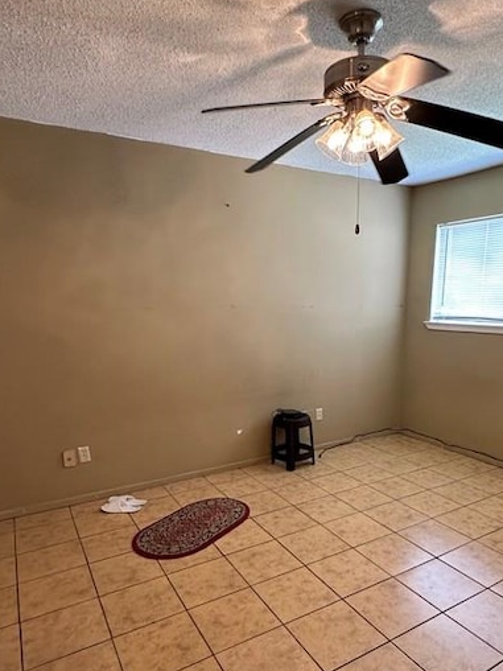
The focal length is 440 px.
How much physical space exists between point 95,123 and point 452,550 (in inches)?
130

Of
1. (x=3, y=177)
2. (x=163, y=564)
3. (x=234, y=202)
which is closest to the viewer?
(x=163, y=564)

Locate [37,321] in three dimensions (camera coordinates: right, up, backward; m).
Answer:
(-1.32, 0.04, -3.01)

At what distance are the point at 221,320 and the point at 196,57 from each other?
1.76 m

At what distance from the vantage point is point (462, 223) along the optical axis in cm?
395

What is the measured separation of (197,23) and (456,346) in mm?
3131

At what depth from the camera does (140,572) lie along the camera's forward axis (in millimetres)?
2232

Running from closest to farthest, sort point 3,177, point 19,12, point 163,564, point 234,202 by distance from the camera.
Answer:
1. point 19,12
2. point 163,564
3. point 3,177
4. point 234,202

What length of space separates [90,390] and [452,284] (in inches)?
128

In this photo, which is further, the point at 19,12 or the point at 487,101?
the point at 487,101

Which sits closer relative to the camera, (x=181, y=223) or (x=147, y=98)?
(x=147, y=98)

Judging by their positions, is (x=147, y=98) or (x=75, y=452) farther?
(x=75, y=452)

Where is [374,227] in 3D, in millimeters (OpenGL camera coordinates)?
(1179, 951, -4248)

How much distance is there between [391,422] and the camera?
448 cm

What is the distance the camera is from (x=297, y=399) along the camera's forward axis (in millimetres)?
3905

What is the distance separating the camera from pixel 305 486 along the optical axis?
323cm

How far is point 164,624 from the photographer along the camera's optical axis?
1.82m

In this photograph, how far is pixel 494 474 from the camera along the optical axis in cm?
328

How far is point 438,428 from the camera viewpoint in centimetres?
406

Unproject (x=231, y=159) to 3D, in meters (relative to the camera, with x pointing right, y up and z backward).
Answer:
(-0.11, 1.23, -3.56)

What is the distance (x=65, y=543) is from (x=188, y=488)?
3.16 ft

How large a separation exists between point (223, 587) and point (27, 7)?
8.11 ft

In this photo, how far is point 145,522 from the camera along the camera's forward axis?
2.80 metres
